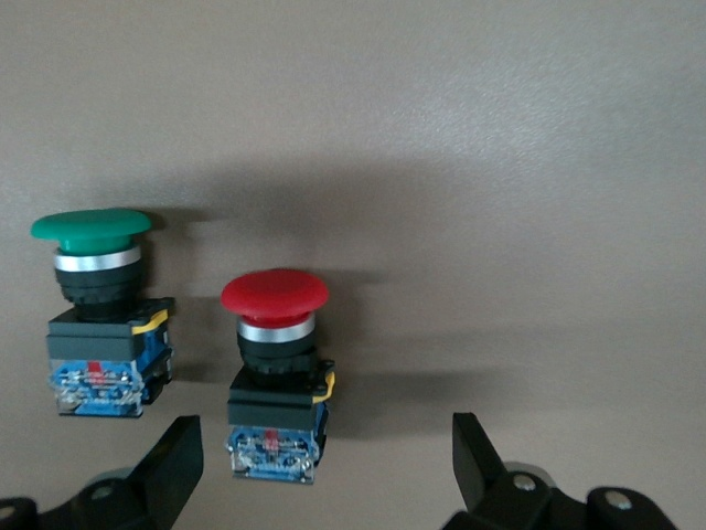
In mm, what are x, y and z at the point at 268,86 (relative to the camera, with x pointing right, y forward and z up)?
(-33, 160, 68)

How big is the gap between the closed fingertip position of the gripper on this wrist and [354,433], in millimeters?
32

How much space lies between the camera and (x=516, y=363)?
17.5 centimetres

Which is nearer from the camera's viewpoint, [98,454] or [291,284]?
[291,284]

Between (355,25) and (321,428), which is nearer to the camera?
(355,25)

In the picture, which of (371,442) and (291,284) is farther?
(371,442)

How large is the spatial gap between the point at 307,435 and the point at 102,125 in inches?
5.77

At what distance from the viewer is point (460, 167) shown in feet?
0.53

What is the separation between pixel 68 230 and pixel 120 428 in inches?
4.11

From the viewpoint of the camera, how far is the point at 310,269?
0.17 m

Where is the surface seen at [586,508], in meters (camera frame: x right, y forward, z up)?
(0.054, 0.099, -0.057)

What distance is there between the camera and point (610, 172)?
0.510ft

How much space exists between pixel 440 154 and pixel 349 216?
4.2cm

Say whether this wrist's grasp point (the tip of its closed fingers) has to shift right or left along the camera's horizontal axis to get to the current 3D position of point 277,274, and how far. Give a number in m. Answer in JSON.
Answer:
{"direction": "left", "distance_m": 0.021}

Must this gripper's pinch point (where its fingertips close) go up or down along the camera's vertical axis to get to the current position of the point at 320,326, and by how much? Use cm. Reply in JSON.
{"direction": "up", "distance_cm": 3.5}

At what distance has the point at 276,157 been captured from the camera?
0.543 ft

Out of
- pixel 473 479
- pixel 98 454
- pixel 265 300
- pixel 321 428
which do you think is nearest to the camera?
pixel 473 479

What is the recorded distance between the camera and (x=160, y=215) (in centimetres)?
17.6

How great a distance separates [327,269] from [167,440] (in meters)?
0.08

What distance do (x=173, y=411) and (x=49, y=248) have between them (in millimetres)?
90

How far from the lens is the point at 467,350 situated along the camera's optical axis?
0.18 metres

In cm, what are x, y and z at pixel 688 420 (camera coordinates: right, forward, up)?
(13.7, 17.4, -6.3)

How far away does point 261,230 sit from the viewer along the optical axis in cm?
17.3

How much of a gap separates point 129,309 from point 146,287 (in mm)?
18

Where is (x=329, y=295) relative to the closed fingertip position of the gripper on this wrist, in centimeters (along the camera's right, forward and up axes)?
(0.0, 1.3, 4.8)

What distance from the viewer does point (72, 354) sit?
0.16m

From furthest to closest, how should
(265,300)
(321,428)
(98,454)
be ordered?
1. (98,454)
2. (321,428)
3. (265,300)
